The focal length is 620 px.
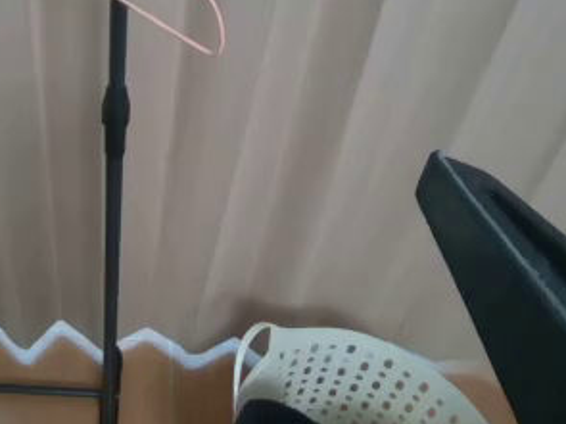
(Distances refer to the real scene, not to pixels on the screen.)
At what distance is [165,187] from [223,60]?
0.291 meters

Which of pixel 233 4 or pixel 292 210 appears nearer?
pixel 233 4

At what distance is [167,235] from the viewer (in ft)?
4.024

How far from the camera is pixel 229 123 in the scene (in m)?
1.035

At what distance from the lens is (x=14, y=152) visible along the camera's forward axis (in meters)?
0.994

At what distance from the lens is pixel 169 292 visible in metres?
1.354

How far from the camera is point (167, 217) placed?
3.902ft

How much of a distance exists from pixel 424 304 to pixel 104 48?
0.927 metres

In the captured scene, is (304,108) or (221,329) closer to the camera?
(304,108)

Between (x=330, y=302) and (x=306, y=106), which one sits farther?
(x=330, y=302)

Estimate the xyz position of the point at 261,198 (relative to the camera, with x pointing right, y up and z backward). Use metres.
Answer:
(-0.043, 0.025, -1.167)

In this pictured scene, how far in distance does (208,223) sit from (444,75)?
0.488m

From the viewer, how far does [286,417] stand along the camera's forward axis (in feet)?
3.473

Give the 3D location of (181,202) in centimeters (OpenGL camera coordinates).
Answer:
(-19.3, 1.9, -116.5)

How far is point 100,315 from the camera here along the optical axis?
1.369 meters

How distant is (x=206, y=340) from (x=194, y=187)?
48.8cm

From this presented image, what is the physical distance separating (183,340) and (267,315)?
0.214 m

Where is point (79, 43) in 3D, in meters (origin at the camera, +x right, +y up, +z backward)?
(-0.302, 0.254, -0.886)

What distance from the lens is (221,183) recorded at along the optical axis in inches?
44.44

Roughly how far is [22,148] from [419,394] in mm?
874

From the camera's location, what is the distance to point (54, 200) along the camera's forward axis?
112.3 centimetres
